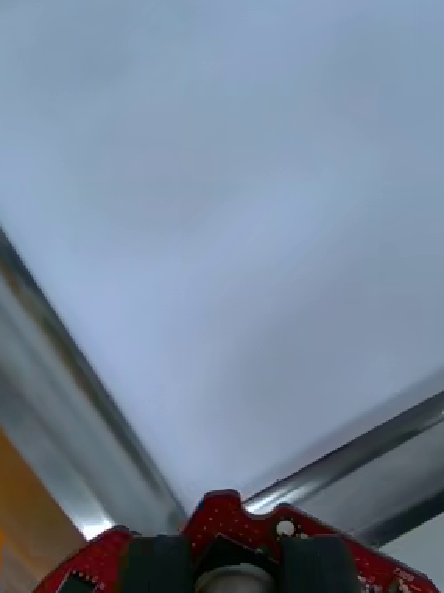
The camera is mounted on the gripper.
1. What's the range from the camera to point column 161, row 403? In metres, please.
0.221 metres
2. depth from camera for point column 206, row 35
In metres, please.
0.180 metres
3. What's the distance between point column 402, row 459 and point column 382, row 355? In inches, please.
1.5 inches
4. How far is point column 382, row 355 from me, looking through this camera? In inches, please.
9.0 inches
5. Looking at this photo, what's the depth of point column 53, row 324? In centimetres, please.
20.4 centimetres
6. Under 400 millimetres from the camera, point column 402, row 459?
yep
